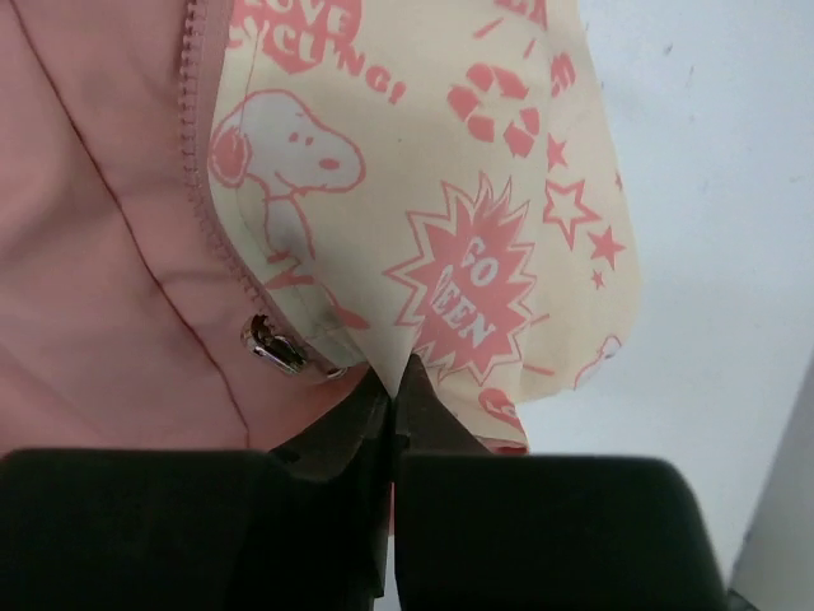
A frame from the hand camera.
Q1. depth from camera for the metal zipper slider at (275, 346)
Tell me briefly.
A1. It's 0.152 meters away.

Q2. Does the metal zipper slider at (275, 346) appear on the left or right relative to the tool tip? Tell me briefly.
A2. Left, as far as I can tell.

